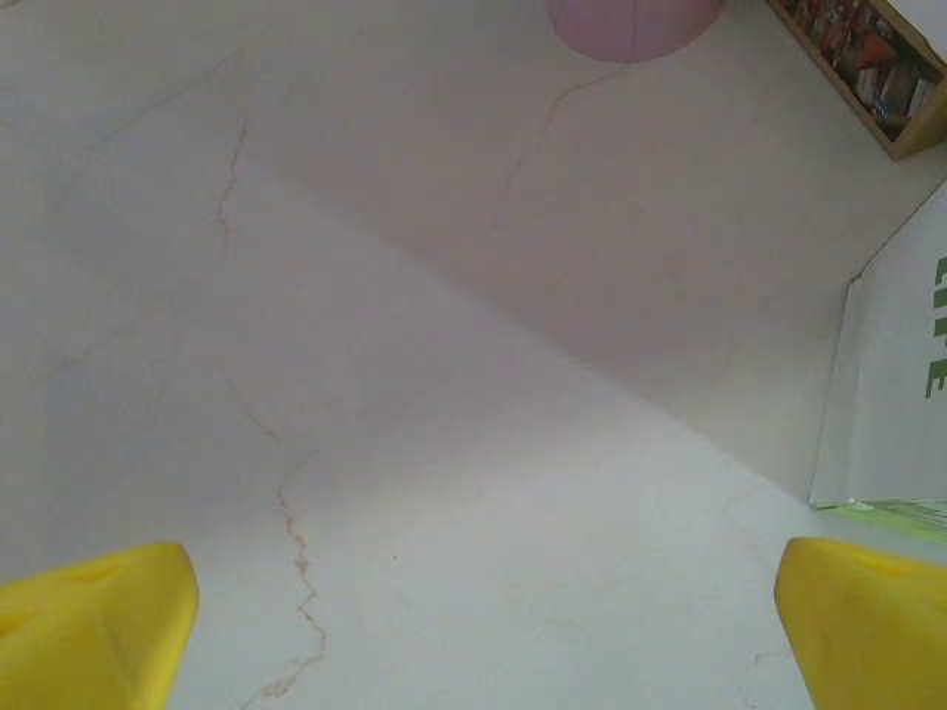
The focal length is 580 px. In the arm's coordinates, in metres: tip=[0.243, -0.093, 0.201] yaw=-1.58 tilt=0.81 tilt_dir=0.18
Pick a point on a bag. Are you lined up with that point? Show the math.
Bag: at (895, 385)
Spot straight below the gripper: (562, 563)
Offset right in the picture ≈ 0.116 m
Offset up in the picture ≈ 0.053 m
Picture right, in the arm's axes = (cos(yaw), sin(yaw)) = (cos(-1.58), sin(-1.58)) = (-0.009, -1.000)
Picture up, in the arm's axes = (-sin(yaw), cos(yaw)) = (1.000, -0.009)
Move = offset right · picture right + offset up · picture up = 0.116 · (-0.009, -1.000) + 0.053 · (1.000, -0.009) = (0.052, -0.116) m
Goal = tip + move = (0.243, -0.093) + (0.052, -0.116) = (0.295, -0.209) m
Distance to move = √(0.052² + (-0.116)²) = 0.127 m
Lined up (within 0.02 m)? 0.127 ≥ 0.02, so no
